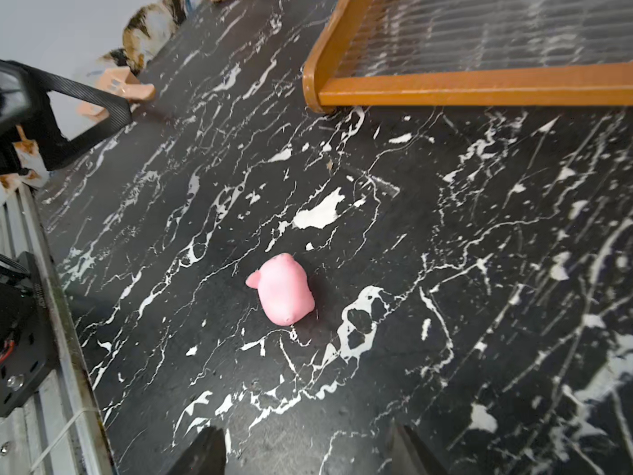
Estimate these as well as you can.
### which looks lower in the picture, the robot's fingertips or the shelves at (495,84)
the robot's fingertips

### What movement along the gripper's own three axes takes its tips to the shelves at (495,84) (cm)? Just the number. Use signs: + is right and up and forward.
[+10.5, +9.9, +13.3]

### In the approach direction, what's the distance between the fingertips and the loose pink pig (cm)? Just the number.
9.0

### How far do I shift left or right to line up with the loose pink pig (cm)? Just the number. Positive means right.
-1.5

